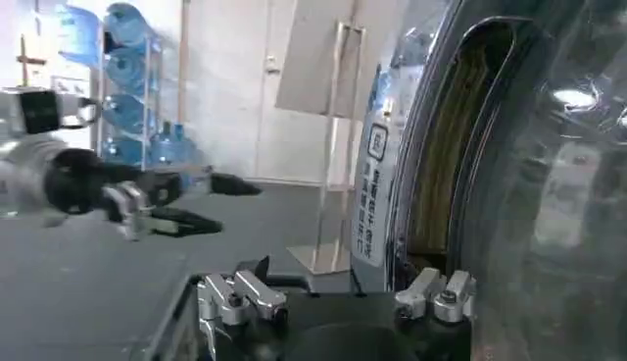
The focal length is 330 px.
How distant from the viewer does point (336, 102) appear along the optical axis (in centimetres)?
145.2

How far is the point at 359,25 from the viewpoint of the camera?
4.398 feet

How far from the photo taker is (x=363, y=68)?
142.9 cm

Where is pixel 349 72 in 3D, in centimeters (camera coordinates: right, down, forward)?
(14.0, -50.0, 141.6)

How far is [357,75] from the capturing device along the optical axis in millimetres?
1433

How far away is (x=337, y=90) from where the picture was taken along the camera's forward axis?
1428 mm

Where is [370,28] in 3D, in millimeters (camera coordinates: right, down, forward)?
(226, -664, 1362)

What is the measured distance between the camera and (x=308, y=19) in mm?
1267

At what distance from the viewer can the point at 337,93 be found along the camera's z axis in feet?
4.705

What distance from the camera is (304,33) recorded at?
1.290m

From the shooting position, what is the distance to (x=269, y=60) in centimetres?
329.7
